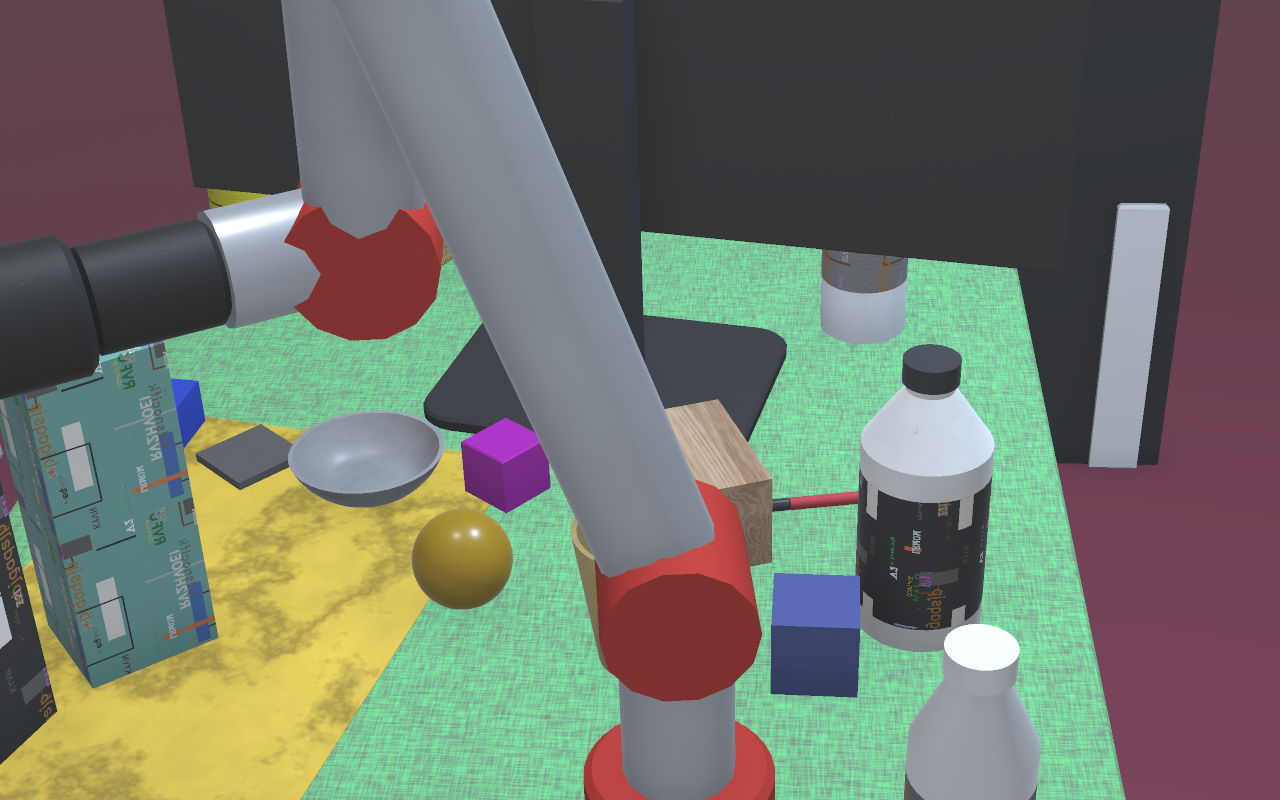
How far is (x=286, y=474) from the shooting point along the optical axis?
1.166 meters

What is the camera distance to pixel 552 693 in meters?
0.974

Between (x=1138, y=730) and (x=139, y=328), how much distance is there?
1.580m

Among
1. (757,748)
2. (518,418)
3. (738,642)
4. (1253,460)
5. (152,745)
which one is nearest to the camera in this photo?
(738,642)

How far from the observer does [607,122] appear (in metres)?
1.120

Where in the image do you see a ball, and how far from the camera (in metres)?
(462, 559), 1.004 metres

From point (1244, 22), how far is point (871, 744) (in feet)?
11.595

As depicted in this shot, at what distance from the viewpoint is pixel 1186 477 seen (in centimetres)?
252.7

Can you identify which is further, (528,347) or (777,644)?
(777,644)

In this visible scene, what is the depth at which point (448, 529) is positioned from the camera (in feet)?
3.317

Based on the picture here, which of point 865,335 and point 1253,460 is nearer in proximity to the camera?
point 865,335

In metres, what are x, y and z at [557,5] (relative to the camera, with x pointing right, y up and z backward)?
(-0.049, 0.234, -1.091)

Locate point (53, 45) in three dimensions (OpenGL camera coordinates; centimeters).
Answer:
(-133.6, 80.8, -418.4)

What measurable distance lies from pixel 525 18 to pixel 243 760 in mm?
480

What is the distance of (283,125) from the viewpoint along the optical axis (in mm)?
1218

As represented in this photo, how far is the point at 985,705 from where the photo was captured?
0.736m

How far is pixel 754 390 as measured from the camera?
122.0 centimetres

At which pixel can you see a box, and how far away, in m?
(111, 515), 0.949 m

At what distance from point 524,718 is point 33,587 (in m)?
0.318
